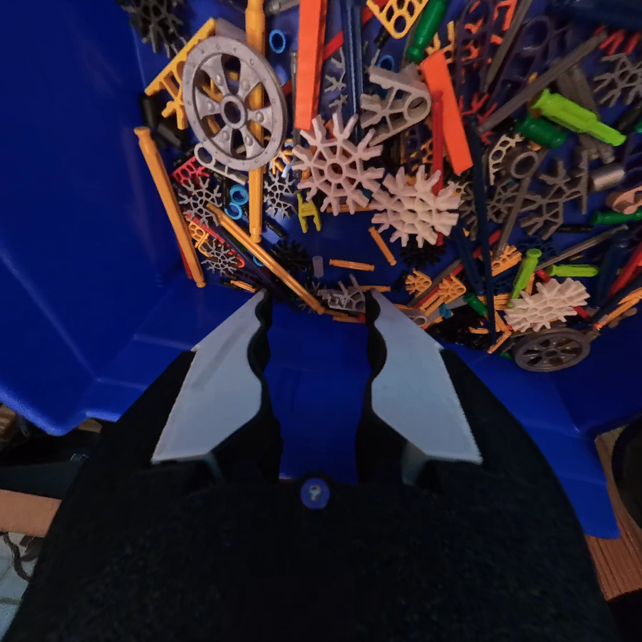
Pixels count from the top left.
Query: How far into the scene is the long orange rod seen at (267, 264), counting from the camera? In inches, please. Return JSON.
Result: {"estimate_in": 5.9}
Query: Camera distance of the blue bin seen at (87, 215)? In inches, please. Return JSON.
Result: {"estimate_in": 3.9}
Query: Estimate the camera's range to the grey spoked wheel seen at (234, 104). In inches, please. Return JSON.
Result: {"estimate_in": 4.1}
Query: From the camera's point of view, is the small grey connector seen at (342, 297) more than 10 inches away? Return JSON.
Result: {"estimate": false}
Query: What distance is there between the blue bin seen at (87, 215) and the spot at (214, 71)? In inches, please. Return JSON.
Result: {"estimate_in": 2.7}
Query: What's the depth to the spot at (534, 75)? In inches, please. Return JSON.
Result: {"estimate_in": 3.5}
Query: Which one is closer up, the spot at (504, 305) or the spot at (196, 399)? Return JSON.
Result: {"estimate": "spot at (196, 399)"}
